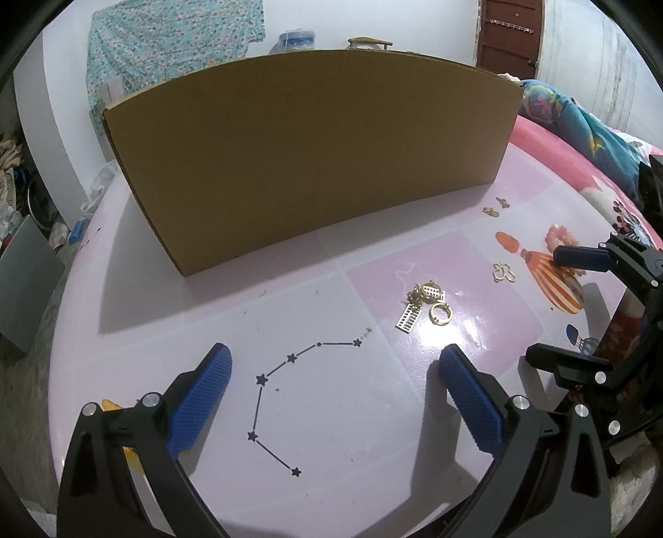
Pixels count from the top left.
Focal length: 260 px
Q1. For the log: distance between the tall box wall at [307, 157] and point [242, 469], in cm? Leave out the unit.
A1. 15.7

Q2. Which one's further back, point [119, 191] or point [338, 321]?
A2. point [119, 191]

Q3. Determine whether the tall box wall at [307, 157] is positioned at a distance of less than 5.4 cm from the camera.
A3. no

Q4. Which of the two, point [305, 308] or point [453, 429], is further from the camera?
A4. point [305, 308]

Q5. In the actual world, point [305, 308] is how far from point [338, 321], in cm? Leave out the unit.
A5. 2.0

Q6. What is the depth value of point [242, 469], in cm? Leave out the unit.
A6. 8.6

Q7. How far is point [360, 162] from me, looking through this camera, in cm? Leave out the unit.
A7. 14.3

